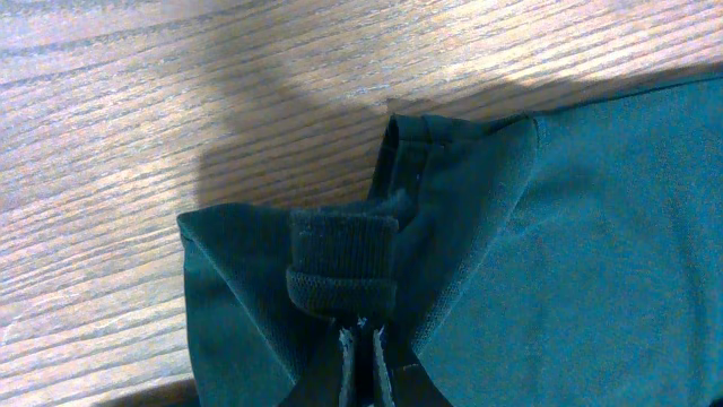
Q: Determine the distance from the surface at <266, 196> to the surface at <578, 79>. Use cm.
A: 17.4 cm
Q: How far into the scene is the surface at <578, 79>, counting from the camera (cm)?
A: 19.0 cm
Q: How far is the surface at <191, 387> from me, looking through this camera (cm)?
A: 20.4 cm
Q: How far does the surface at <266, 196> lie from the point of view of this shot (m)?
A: 0.189 m
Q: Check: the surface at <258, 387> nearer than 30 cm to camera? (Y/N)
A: Y
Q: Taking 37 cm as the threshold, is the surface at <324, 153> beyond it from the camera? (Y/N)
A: N
